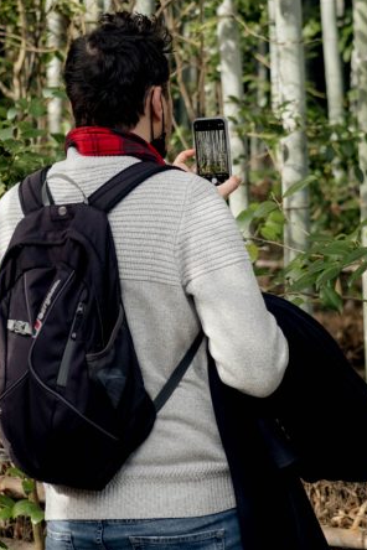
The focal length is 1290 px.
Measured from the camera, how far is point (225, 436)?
156cm

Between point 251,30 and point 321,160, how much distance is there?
1.45 metres

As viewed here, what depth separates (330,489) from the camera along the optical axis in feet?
8.14

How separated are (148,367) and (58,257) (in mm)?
170

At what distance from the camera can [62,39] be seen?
4.30 metres

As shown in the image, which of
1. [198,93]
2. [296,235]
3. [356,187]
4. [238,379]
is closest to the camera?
[238,379]

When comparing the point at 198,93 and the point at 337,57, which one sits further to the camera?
the point at 337,57

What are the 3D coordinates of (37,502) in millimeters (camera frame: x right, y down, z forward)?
(-276, 431, 2476)

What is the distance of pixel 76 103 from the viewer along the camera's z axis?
5.32ft

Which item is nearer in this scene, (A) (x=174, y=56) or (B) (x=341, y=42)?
(A) (x=174, y=56)

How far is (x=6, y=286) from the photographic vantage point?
1.61 metres

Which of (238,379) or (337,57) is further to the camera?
(337,57)

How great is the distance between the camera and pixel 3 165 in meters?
2.51

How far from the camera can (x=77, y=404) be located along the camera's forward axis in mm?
1497

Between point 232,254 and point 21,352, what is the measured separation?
0.93 ft

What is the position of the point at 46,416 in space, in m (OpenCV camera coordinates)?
(-0.16, 0.17, 1.52)

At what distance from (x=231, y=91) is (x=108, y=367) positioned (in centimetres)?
274

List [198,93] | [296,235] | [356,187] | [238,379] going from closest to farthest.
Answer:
1. [238,379]
2. [296,235]
3. [198,93]
4. [356,187]

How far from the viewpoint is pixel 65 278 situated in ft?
5.02

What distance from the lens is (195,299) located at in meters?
1.53

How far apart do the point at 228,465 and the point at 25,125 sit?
3.90 feet

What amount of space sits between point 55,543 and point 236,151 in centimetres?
262

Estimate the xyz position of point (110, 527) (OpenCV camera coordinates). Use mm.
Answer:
(-86, 300, 1553)
